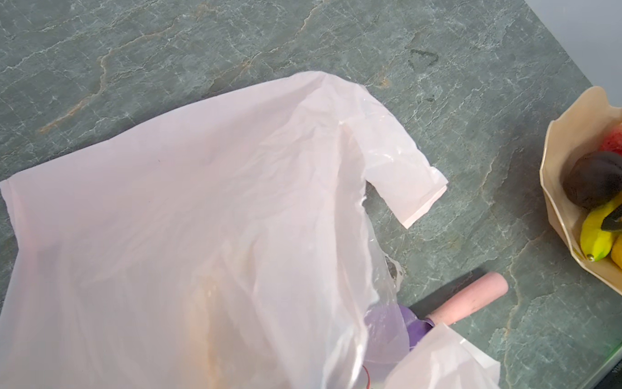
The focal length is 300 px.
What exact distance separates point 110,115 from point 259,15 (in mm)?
221

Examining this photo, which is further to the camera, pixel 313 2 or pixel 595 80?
pixel 595 80

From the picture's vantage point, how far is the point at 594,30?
492 millimetres

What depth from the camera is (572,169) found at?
37.0cm

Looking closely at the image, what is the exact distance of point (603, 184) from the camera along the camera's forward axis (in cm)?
34.2

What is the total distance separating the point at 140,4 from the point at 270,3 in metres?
0.16

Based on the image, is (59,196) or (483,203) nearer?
(59,196)

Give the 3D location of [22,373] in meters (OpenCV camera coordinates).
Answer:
(-0.239, 0.140, 0.242)

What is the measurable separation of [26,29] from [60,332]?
329mm

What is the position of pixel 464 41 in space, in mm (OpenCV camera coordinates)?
(225, -207, 465)

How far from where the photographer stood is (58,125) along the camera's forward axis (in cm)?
32.9

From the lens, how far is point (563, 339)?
1.103 feet

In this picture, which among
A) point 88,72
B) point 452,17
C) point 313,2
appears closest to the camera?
point 88,72

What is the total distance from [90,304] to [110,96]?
21.5cm

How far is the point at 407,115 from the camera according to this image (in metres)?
0.40

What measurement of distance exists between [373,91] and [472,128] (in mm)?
141

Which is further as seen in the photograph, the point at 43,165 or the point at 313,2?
the point at 313,2

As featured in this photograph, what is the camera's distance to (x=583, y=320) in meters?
0.35

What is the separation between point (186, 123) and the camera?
0.33 m

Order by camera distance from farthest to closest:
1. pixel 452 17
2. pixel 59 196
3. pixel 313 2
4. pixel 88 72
pixel 452 17 > pixel 313 2 > pixel 88 72 > pixel 59 196

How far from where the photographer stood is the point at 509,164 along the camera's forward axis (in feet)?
1.33

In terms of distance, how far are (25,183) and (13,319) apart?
4.81 inches

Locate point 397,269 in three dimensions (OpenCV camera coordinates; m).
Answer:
(0.096, 0.079, 0.333)
